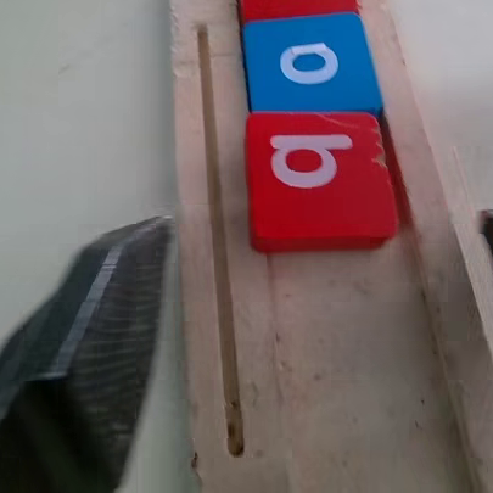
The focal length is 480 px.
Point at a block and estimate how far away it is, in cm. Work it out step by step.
Pixel: (318, 174)
Edge pixels: (247, 183), (390, 177)
Span in pixels = √((390 - 247)² + (183 - 177)²) = 143 px
True span ≈ 2.9 cm
Depth = focal length × true span / span in pixels = 480 × 2.9 / 143 = 9.7 cm
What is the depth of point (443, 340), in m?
0.092
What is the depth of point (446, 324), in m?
0.093
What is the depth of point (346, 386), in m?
0.090
